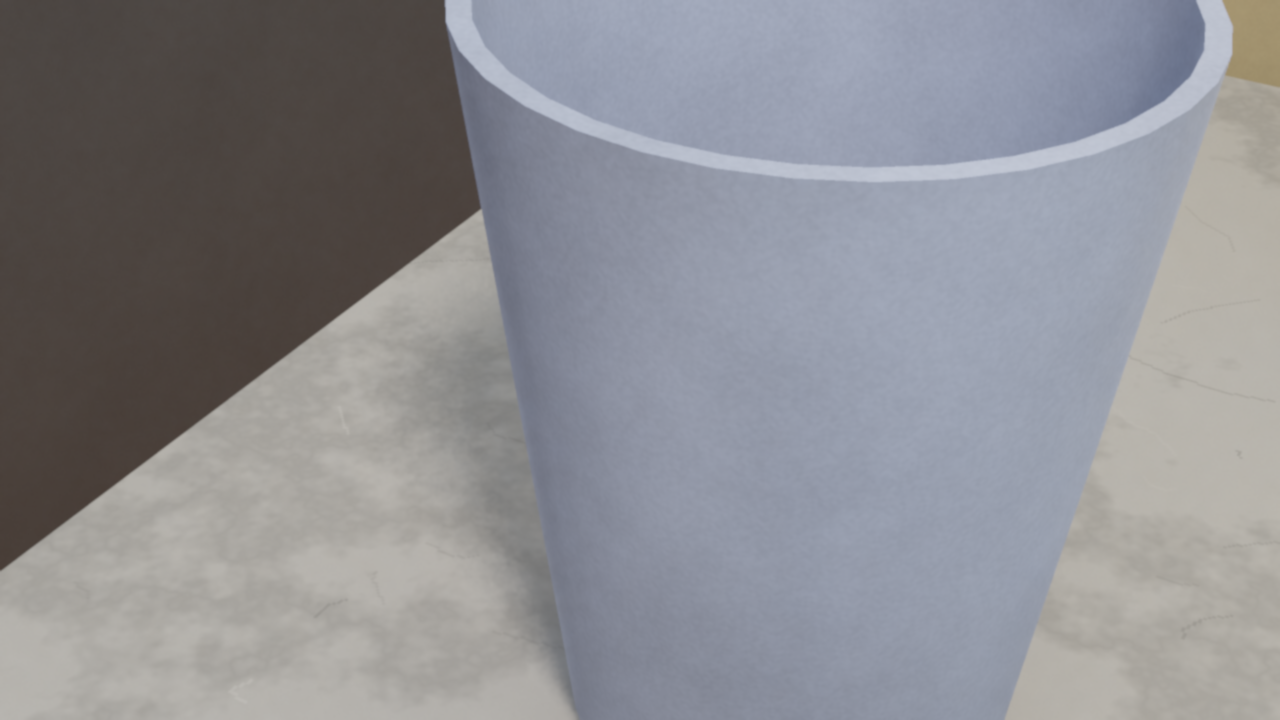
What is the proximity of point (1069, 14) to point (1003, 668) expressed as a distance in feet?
0.29

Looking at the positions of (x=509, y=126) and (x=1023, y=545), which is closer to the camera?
(x=509, y=126)

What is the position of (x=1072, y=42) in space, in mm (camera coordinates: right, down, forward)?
(57, -42, 253)

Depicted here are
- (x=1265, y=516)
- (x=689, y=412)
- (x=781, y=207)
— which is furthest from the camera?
(x=1265, y=516)

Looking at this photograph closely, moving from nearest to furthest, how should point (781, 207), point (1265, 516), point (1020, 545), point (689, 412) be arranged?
point (781, 207) < point (689, 412) < point (1020, 545) < point (1265, 516)

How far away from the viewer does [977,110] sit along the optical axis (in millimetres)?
268

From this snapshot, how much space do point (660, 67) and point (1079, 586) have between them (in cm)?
10.9

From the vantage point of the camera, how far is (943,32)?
267mm

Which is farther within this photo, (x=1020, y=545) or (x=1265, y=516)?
(x=1265, y=516)

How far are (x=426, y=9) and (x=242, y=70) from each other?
4.50 inches

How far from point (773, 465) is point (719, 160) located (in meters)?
0.04

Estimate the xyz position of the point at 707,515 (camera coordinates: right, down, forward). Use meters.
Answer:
(0.008, 0.018, 0.223)

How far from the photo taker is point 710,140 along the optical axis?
27.7 cm

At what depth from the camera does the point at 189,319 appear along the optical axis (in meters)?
0.71

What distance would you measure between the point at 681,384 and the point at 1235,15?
29.3cm

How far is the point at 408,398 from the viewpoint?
0.35 metres

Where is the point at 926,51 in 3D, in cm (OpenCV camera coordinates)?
(4.0, -4.3, 26.9)

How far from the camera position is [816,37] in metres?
0.27

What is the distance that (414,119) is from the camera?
0.80 meters

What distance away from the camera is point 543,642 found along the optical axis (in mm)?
294

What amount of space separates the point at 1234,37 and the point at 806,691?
0.28 metres

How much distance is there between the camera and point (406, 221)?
2.675 ft

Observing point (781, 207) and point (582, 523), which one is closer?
point (781, 207)
